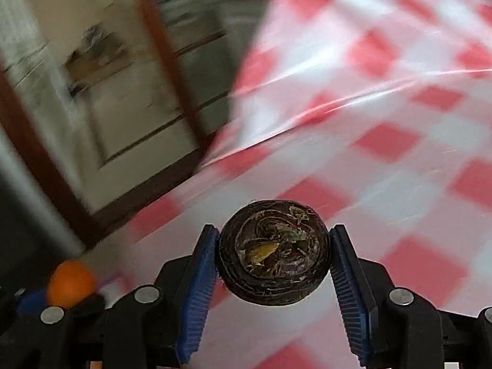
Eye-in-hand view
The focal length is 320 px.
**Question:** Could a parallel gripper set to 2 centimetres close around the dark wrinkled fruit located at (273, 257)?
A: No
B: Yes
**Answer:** A

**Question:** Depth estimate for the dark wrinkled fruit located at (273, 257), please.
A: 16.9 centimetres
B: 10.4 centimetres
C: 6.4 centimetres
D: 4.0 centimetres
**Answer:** B

